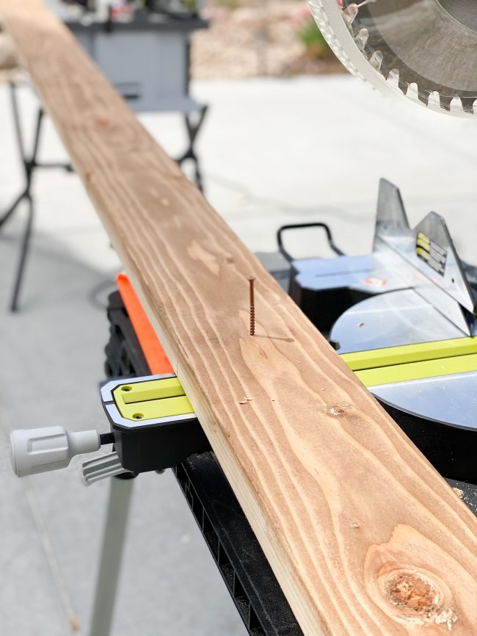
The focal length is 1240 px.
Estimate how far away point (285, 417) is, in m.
0.905
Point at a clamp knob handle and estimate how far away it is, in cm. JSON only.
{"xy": [48, 448], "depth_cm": 94.1}
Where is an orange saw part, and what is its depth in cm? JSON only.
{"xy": [143, 328], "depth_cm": 114.0}
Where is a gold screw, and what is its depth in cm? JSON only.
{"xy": [252, 306], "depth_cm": 99.2}
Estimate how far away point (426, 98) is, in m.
0.957
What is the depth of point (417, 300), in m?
1.092
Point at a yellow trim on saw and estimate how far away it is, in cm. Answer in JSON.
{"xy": [152, 399], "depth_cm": 96.5}
